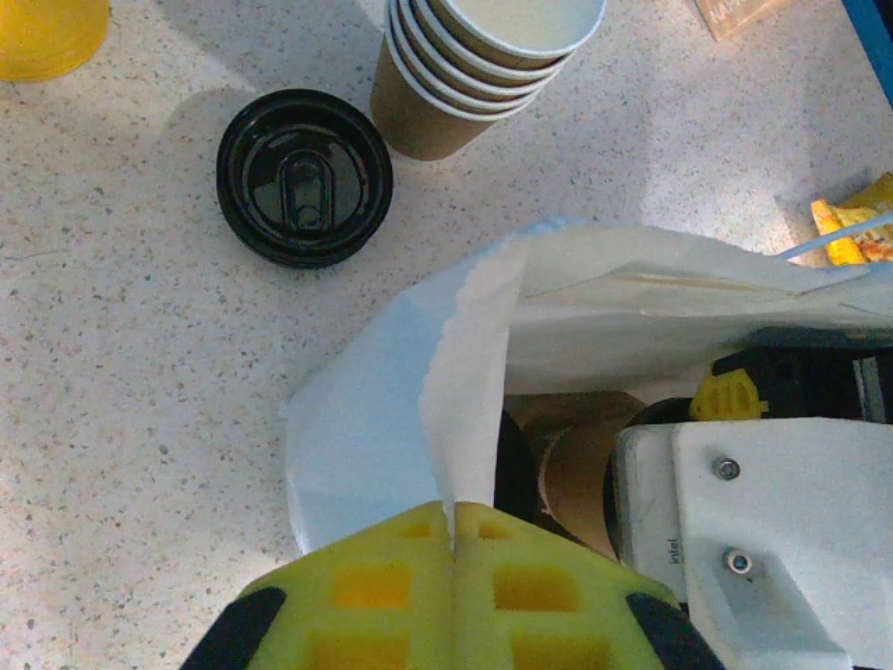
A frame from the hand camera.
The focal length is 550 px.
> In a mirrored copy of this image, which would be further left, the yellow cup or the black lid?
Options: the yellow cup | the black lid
the black lid
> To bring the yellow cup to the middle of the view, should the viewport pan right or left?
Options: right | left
left
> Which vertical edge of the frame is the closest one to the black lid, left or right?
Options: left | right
left
